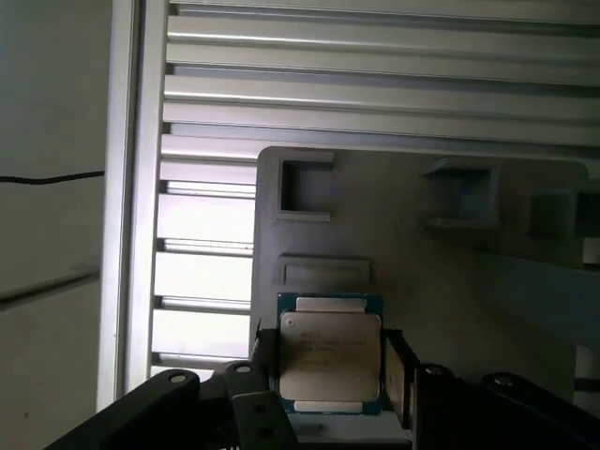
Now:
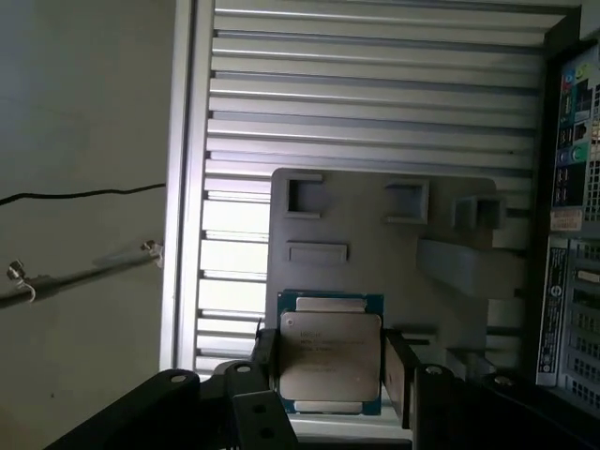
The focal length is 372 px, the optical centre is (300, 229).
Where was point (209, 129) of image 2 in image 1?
[167, 92]
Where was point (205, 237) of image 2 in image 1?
[163, 248]
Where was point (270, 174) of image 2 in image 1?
[255, 156]
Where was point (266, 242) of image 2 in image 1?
[250, 255]
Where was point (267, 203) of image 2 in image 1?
[251, 199]
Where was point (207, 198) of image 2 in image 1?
[165, 191]
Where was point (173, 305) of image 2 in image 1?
[117, 346]
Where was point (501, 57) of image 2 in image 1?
out of view
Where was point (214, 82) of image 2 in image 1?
[174, 23]
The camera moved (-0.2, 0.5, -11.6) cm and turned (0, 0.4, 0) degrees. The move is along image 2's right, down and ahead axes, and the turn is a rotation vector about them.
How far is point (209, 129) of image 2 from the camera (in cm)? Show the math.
Match in image 1: (167, 92)
Lens distortion: small
Corrected for the turn = (167, 92) rotated by (0, -0.4, 0) degrees = (164, 92)
Disparity in x = 164 - 209 = -45 px
Pixels from centre = 164 - 300 = -136 px
Depth = (focal length * move right - pixels from centre * move ahead) / disparity = (372 * (-0.2) - (-136) * (-11.6)) / (-45) = (-74.4 - 1577.6) / (-45) = -1652 / (-45) = 36.7 cm
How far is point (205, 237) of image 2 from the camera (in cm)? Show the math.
Match in image 1: (163, 248)
Lens distortion: small
Corrected for the turn = (163, 248) rotated by (0, -0.4, 0) degrees = (160, 248)
Disparity in x = 160 - 205 = -45 px
Pixels from centre = 160 - 300 = -140 px
Depth = (focal length * move right - pixels from centre * move ahead) / disparity = (372 * (-0.2) - (-140) * (-11.6)) / (-45) = (-74.4 - 1624) / (-45) = -1698.4 / (-45) = 37.7 cm
